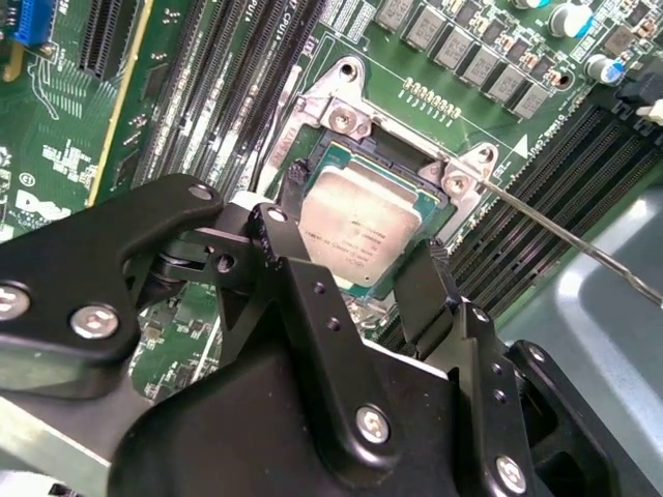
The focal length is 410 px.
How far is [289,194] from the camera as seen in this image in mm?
132

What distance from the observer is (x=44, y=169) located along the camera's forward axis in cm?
14.4

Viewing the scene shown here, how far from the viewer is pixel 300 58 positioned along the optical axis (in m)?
0.125

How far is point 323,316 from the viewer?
79 millimetres

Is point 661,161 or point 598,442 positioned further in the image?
point 661,161

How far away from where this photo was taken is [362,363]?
7.3 cm

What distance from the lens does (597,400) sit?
0.455ft

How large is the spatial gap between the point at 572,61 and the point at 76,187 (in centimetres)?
17.4

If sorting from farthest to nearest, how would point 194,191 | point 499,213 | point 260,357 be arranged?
1. point 499,213
2. point 194,191
3. point 260,357

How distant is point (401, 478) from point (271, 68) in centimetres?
11.5

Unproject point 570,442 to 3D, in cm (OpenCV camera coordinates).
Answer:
(5.4, 4.4, 9.1)

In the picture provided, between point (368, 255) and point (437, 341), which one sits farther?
point (368, 255)

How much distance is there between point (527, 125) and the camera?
138 millimetres

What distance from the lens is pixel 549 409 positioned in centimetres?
9.9

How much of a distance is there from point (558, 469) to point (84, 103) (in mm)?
169

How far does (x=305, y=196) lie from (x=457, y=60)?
0.064 metres

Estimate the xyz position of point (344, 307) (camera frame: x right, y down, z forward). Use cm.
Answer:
(0.3, 1.3, 8.5)

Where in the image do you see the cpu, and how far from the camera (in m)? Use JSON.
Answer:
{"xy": [366, 223], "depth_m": 0.149}
